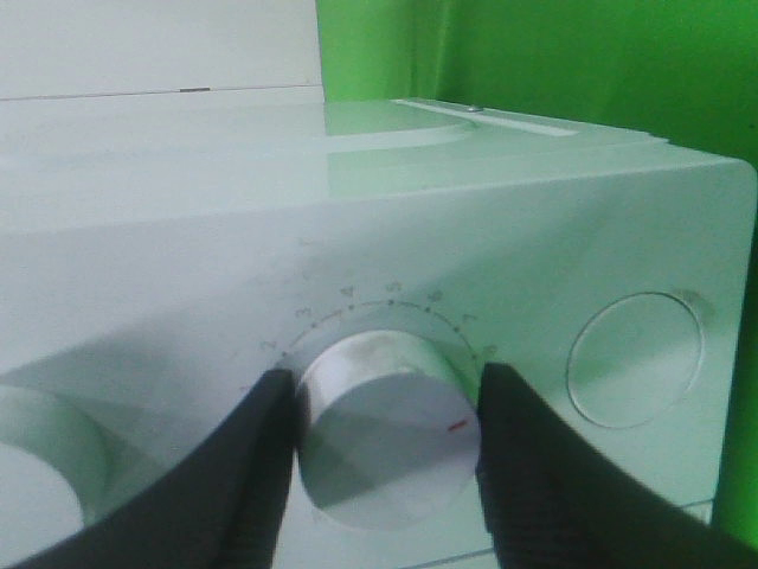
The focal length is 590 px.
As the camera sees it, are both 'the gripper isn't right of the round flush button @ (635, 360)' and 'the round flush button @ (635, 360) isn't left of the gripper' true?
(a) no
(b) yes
(b)
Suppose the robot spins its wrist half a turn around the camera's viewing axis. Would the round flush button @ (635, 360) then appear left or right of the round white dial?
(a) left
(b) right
(a)
